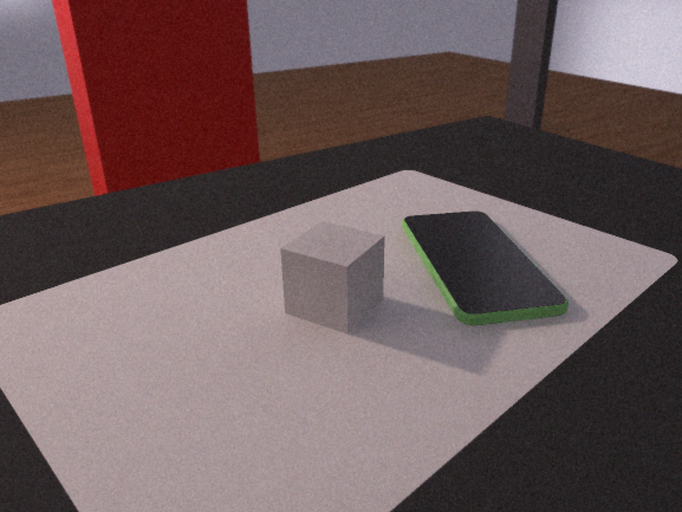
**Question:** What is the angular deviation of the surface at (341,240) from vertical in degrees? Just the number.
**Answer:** 90

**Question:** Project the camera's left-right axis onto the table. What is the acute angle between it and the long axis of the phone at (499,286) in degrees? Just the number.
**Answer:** 81

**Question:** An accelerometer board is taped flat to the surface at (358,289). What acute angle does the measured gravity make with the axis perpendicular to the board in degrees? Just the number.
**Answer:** 90

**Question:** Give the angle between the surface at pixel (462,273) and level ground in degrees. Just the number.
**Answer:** 0

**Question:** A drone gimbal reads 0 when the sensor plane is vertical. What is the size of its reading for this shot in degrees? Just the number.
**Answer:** 28

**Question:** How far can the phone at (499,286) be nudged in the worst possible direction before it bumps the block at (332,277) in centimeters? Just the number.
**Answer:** 4

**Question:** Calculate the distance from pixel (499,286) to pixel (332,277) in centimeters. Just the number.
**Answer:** 12

